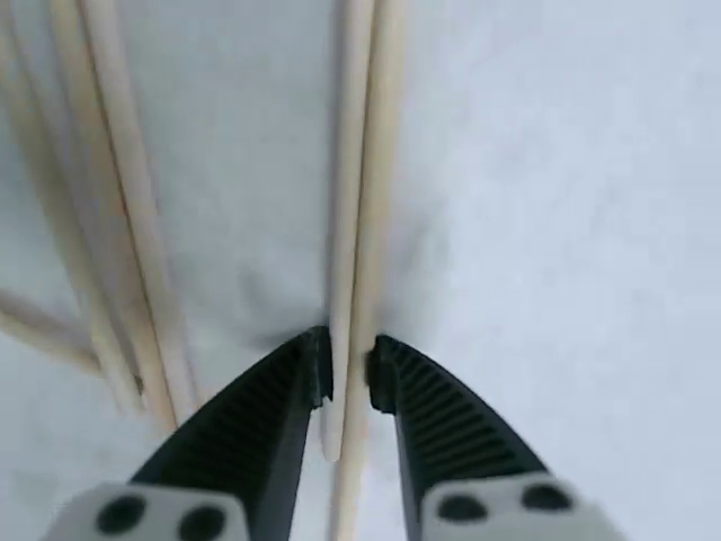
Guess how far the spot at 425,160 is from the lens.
about 11.0 centimeters

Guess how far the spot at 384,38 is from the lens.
about 9.8 centimeters

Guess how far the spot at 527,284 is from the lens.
about 12.4 centimeters

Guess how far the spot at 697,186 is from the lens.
about 11.0 centimeters

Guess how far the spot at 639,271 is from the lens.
about 12.1 centimeters

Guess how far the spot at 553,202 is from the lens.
about 11.4 centimeters

